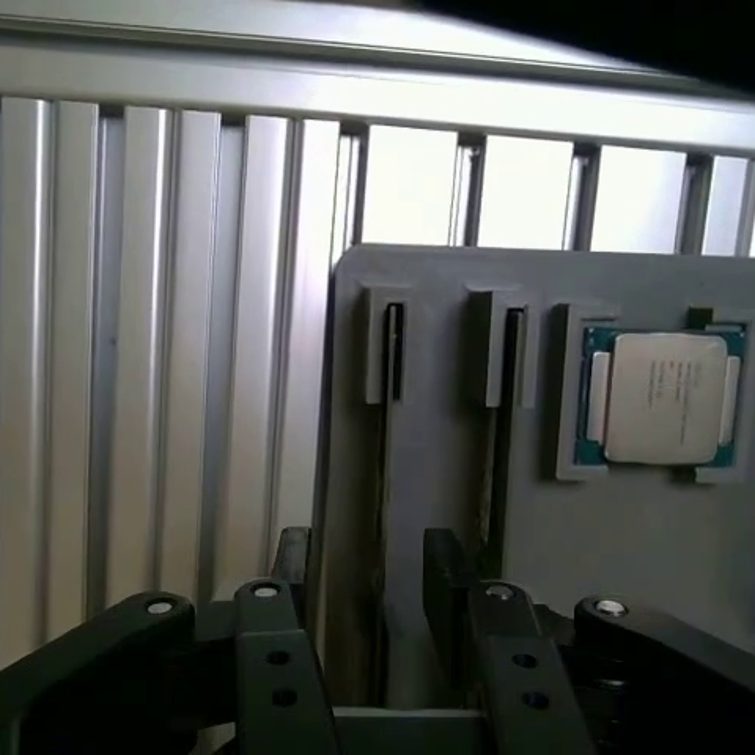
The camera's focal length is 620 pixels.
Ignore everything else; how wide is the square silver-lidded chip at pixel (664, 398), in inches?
1.5 in
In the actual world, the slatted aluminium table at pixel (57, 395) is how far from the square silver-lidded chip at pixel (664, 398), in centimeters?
20.2 cm
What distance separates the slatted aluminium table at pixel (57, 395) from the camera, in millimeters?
213 mm
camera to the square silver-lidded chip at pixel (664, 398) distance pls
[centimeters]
19.7 cm
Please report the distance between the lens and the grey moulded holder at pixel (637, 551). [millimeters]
218 mm
